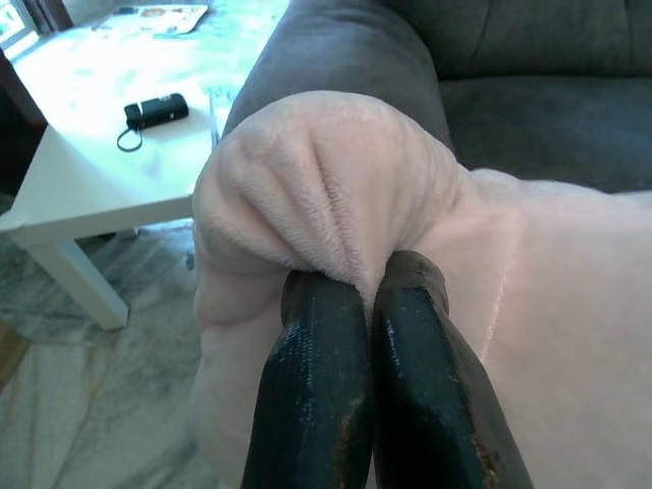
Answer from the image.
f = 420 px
### Between the spot at pixel (16, 355) and the spot at pixel (620, 47), what's closest to the camera? Format: JSON
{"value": "spot at pixel (620, 47)"}

### From the camera, how far is the plush at (327, 194)? [centimetres] Format: JSON
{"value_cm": 8}

### Of the two, the spot at pixel (54, 432) and the spot at pixel (424, 166), which one is farther back? Format: JSON
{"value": "spot at pixel (54, 432)"}

### Does the spot at pixel (421, 158) lie beyond 22cm of the camera? Format: JSON
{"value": false}

### I need the actual distance from the plush at (327, 194) to the spot at pixel (424, 166), not the on-screen one. [centimetres] Format: JSON
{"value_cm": 3}

### The spot at pixel (614, 465) is how far from the spot at pixel (620, 47)? [centimetres] Format: JSON
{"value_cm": 85}

### 3.8cm — is the spot at pixel (614, 465) closer than that to the camera? Format: JSON
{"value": false}

### i need the depth for the spot at pixel (406, 271)
[centimetres] Format: JSON
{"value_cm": 8}

